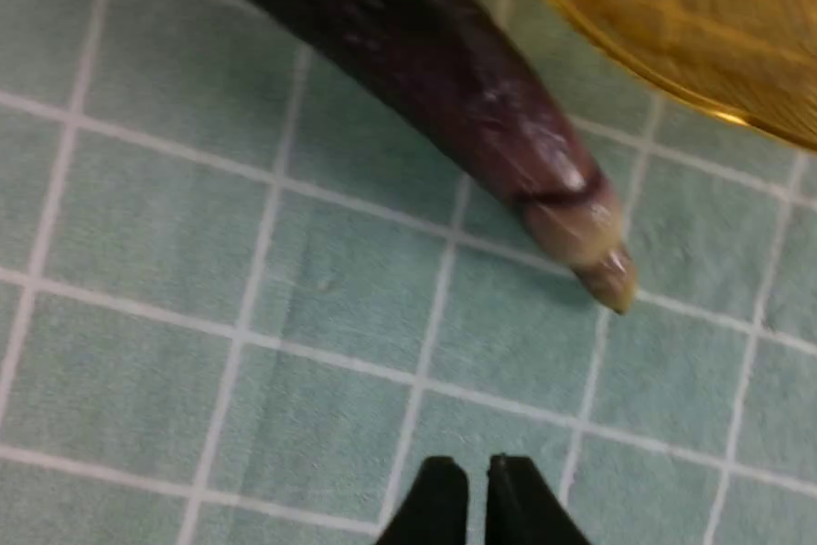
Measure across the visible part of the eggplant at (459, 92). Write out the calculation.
Physical size ≈ 2.9 cm
Endpoints: (424, 134), (505, 38)
Size in pixels = √((505 − 424)² + (134 − 38)²) = 126 px
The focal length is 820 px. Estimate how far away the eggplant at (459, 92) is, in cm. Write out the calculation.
Depth = focal length × physical size ÷ size in pixels = 820 × 2.9 ÷ 126 = 18.9 cm
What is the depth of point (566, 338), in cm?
22.9
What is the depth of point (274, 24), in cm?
20.7
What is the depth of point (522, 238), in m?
0.225
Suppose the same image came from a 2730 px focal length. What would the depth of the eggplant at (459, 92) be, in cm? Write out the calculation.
Depth = focal length × physical size ÷ size in pixels = 2730 × 2.9 ÷ 126 = 62.8 cm
